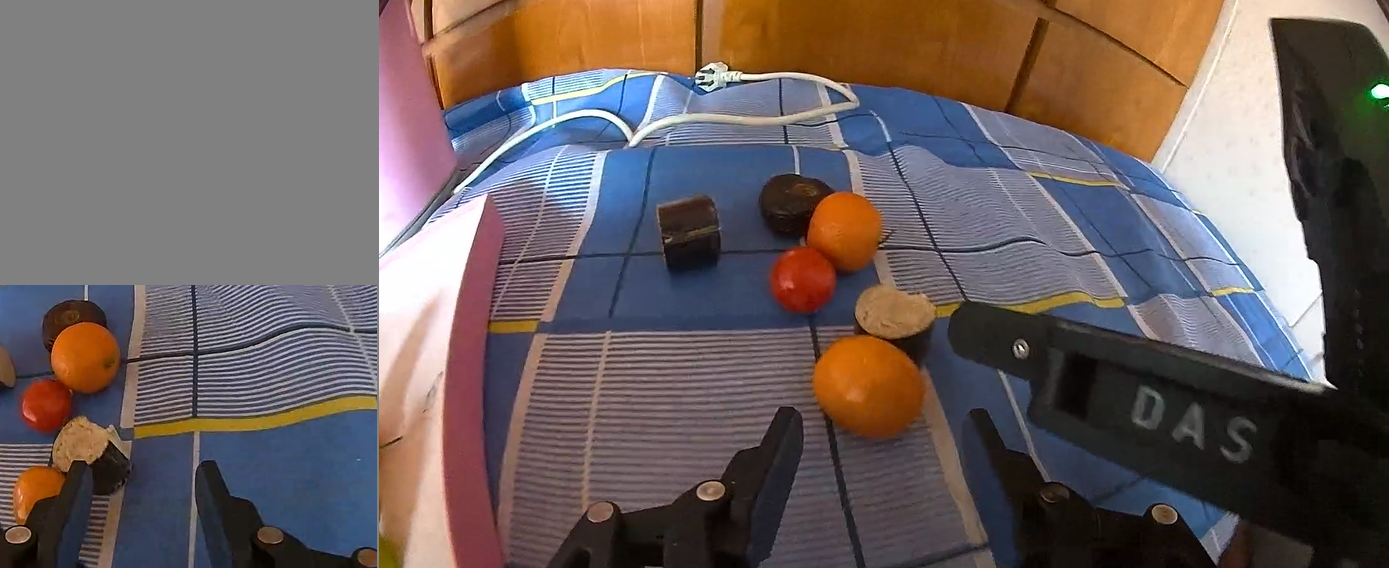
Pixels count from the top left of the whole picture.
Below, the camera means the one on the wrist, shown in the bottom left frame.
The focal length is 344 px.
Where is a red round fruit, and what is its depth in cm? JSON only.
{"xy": [46, 405], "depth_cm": 17.7}
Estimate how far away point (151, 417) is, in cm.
17.2
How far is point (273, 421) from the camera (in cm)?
14.8
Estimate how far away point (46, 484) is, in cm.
13.8
